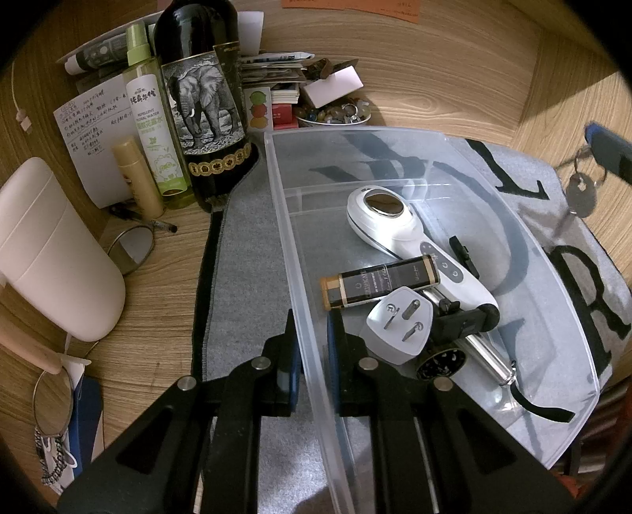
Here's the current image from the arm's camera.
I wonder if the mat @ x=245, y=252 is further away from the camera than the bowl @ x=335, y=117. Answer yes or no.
no
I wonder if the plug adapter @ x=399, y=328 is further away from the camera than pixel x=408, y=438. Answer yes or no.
yes
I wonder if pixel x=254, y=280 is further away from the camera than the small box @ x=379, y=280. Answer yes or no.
yes
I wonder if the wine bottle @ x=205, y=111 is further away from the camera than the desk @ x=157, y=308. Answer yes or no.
no
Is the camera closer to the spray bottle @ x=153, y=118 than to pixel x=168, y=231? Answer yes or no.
yes
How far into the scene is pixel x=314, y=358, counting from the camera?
about 7.7 centimetres
